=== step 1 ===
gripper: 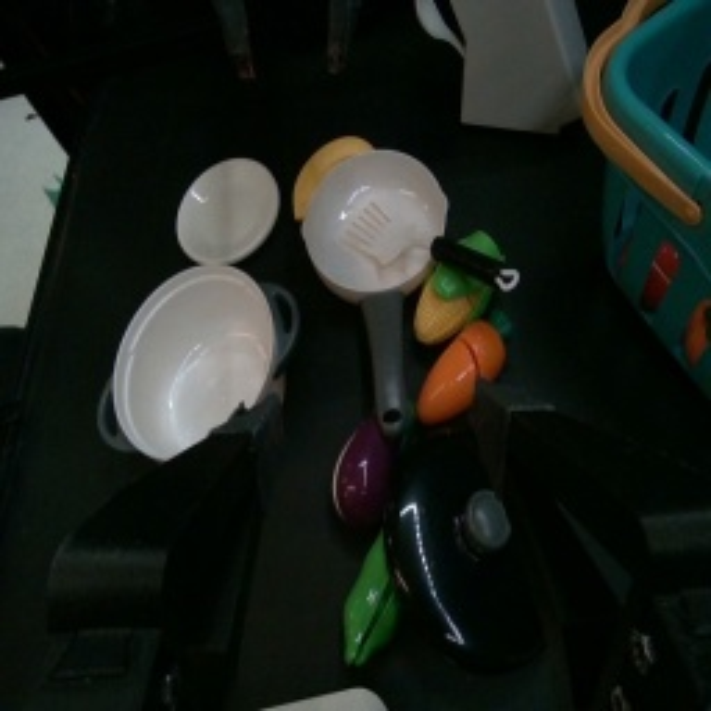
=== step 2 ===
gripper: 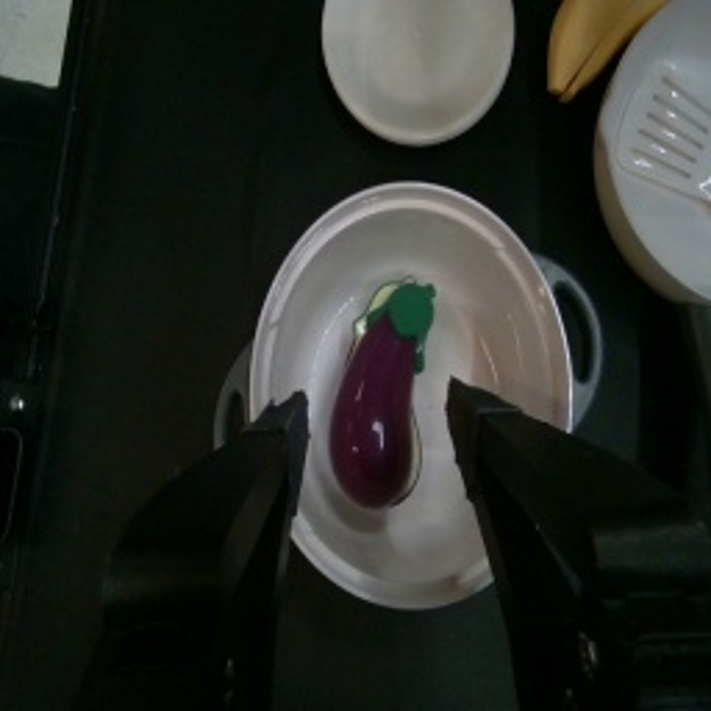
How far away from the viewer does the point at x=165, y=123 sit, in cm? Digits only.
25
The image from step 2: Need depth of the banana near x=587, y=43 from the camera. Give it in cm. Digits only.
22
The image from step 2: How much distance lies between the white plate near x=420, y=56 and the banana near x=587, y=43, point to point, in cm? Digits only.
8
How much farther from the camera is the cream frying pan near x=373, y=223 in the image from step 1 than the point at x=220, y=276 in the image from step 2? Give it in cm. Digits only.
15
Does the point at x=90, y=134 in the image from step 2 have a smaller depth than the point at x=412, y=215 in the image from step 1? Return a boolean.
true
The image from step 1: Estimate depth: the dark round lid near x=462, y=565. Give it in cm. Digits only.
25
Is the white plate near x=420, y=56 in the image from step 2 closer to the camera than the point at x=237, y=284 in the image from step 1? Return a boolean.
true
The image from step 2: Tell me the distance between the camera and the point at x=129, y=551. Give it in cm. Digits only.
7
